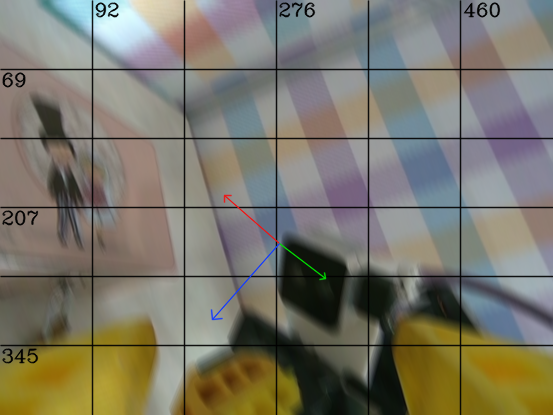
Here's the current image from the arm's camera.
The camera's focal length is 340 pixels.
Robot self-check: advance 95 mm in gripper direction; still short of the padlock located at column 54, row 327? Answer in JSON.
{"value": true}

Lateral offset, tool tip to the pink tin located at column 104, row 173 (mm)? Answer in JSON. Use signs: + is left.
{"left_mm": 157}

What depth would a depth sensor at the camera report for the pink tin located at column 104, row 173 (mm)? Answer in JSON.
{"value_mm": 318}

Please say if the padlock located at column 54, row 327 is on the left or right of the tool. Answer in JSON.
{"value": "left"}

